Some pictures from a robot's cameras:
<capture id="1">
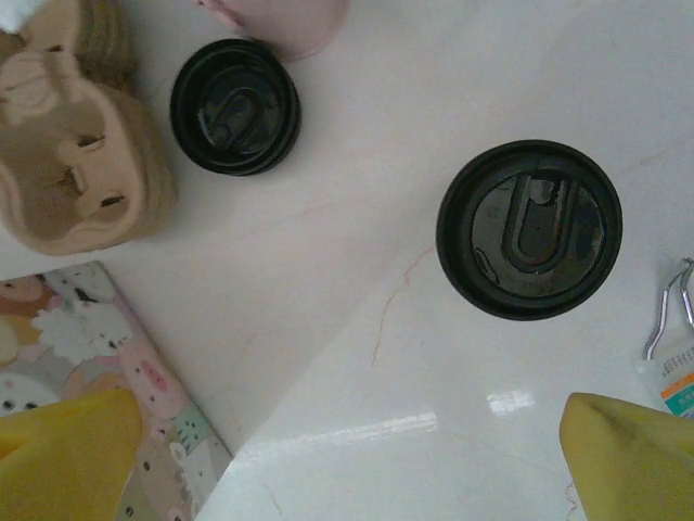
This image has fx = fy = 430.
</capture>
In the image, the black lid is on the right.
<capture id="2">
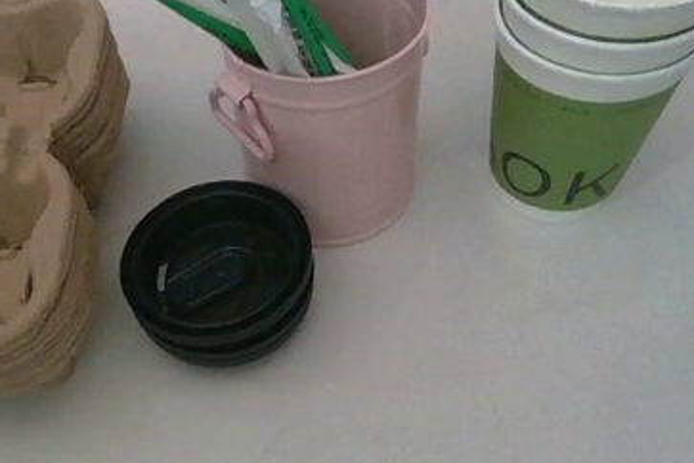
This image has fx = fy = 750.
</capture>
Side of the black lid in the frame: left.
